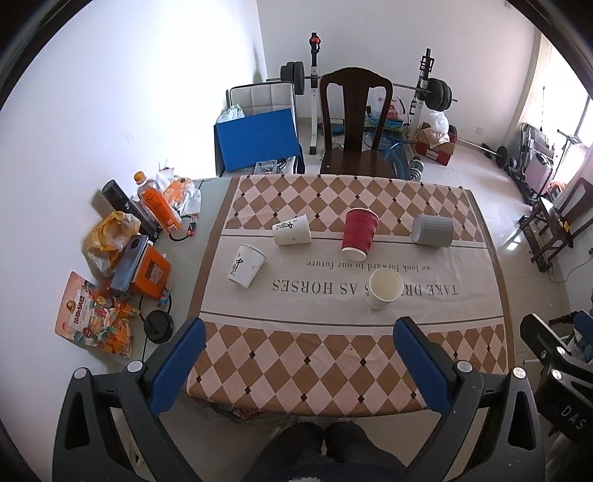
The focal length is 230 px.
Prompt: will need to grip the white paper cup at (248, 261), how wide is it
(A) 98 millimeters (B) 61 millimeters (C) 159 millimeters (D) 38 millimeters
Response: B

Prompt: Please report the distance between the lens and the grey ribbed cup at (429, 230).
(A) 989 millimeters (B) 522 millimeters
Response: B

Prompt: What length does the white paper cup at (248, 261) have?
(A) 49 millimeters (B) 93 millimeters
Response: B

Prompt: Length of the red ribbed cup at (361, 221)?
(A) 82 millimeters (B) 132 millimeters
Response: B

